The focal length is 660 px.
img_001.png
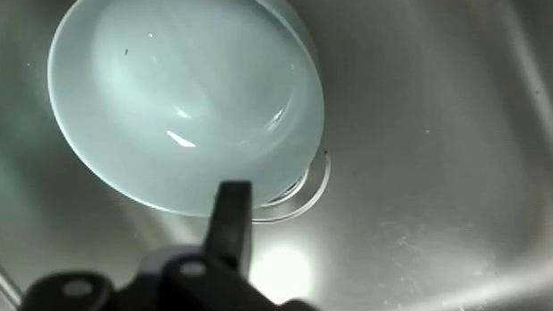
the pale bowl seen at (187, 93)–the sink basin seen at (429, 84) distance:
6.8 inches
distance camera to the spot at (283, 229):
21.2 inches
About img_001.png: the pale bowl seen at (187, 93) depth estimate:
18.8 inches
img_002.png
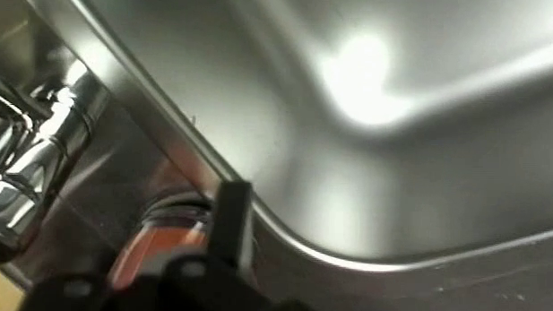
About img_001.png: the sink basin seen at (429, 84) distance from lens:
18.0 inches
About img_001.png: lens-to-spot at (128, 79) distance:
18.6 inches
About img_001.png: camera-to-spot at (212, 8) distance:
17.5 inches
